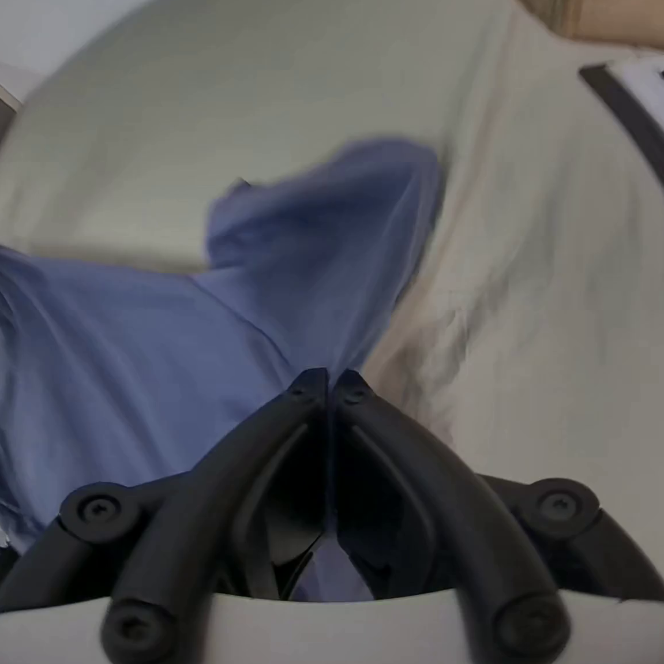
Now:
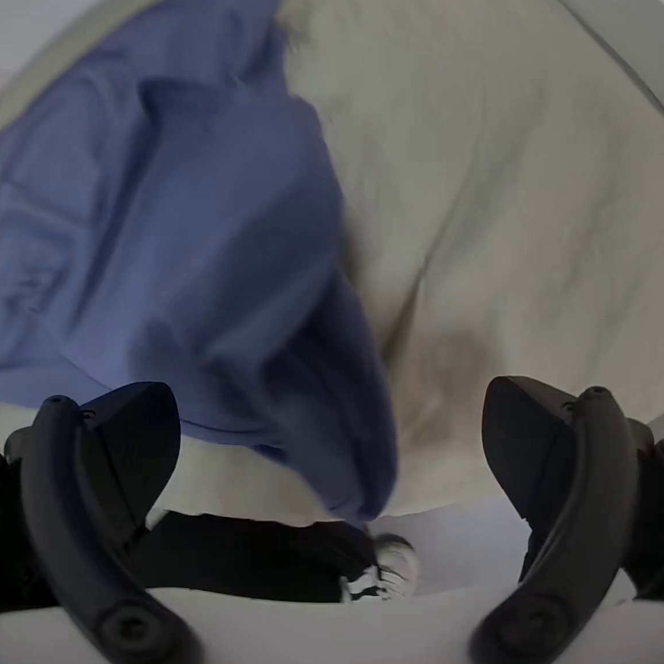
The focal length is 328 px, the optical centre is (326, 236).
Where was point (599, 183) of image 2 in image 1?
out of view
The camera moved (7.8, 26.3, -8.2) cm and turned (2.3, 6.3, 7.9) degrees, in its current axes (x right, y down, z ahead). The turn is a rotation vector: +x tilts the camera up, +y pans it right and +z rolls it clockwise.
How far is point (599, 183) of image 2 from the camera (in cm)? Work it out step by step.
In image 1: out of view, so can't triangulate
Depth ≈ 13.4 cm
